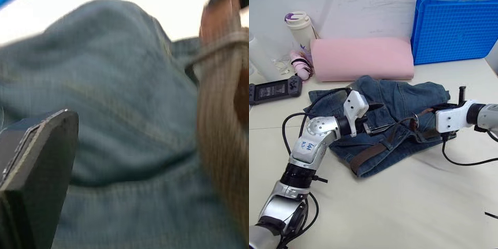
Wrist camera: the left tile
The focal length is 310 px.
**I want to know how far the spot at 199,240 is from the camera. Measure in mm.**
183 mm

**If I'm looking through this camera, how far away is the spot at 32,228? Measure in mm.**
69 mm

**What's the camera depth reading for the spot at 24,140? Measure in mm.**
74 mm

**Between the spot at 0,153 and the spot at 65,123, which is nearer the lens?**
The spot at 0,153

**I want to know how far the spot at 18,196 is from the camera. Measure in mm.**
63 mm

